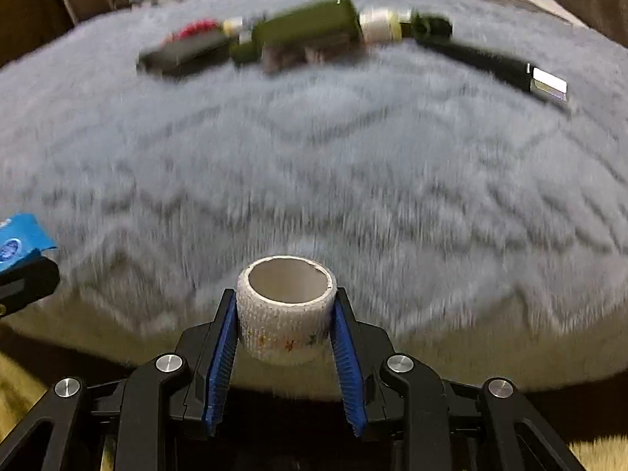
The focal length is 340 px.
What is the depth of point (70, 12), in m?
1.190
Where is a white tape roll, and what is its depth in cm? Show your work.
Position in the image: (286, 281)
Edge pixels: (272, 364), (292, 255)
Apparent size = √((292 - 272)² + (364 - 255)²) = 111 px
Real size ≈ 3.8 cm
Depth = focal length · real size / apparent size = 340 · 3.8 / 111 = 11.6 cm
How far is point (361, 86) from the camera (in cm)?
19.4
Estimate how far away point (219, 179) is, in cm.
15.9
